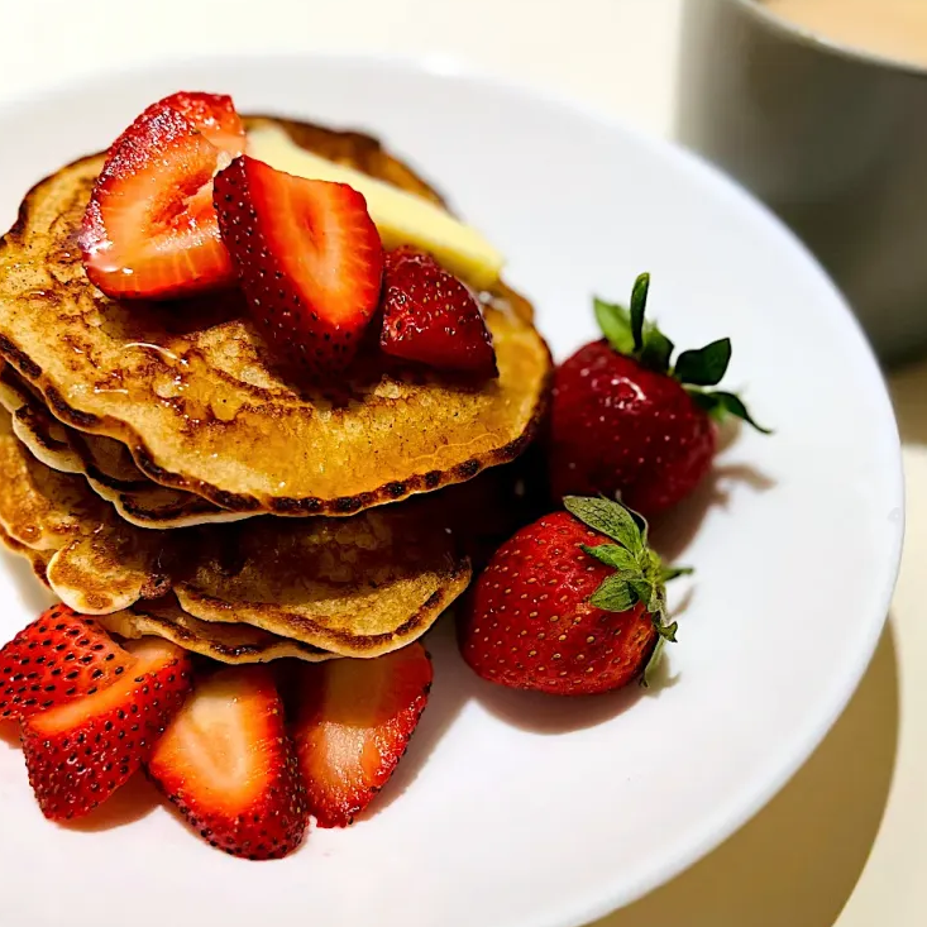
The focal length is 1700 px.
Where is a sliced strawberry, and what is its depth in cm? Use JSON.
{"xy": [301, 261], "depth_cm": 33.2}
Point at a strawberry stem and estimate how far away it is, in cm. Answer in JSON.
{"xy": [629, 564], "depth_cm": 33.5}
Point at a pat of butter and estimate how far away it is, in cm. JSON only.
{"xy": [388, 209], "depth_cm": 36.7}
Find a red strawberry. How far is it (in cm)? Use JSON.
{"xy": [638, 411], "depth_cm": 36.1}
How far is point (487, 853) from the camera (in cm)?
31.5
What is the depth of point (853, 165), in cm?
40.3
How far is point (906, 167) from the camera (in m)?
0.396
